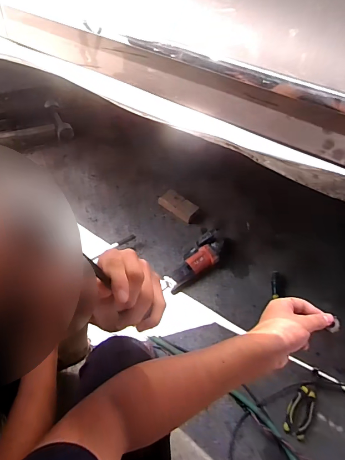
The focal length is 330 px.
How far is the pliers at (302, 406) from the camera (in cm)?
93.7
